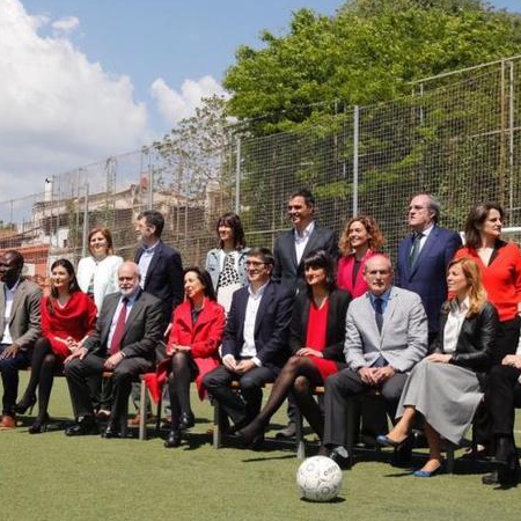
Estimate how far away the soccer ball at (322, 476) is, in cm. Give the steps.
Opposite edges: (295, 478), (343, 478)
True size ≈ 23.3 cm
Apparent size = 343 − 295 = 48 px
Focal length ≈ 1070 px
Depth = focal length × true size / apparent size = 1070 × 23.3 / 48 = 519.4 cm
